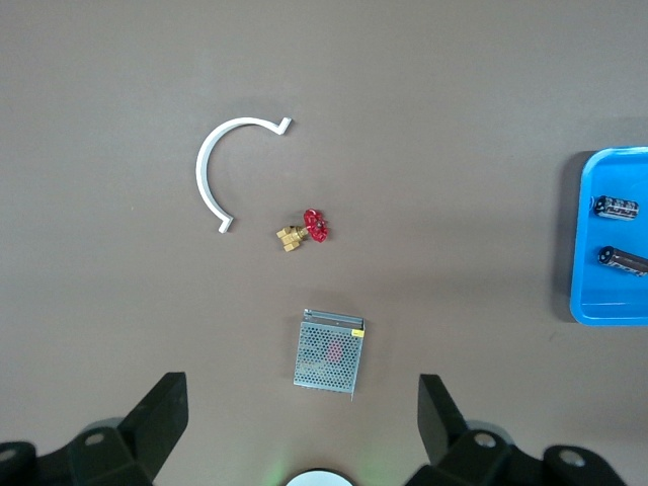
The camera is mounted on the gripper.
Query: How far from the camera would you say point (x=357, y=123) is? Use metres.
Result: 0.581 metres
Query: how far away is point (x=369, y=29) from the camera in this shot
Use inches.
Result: 21.8 inches
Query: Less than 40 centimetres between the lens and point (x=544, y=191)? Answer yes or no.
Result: no
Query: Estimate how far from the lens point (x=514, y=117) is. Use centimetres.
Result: 56.7 centimetres
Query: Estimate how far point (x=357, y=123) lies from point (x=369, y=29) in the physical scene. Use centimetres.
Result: 12.9 centimetres
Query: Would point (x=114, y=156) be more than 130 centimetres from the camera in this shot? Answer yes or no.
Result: no
